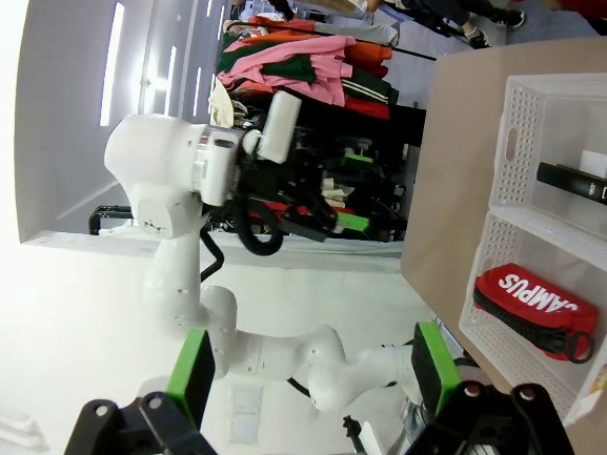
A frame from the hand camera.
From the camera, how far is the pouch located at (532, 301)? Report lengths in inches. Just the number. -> 18.4
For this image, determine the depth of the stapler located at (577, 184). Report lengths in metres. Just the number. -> 0.398
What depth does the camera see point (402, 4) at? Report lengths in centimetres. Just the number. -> 187.7
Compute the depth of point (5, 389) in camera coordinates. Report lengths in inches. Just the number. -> 70.1
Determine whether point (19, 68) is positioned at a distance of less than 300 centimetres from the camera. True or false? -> True
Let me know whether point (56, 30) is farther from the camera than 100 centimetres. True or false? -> True
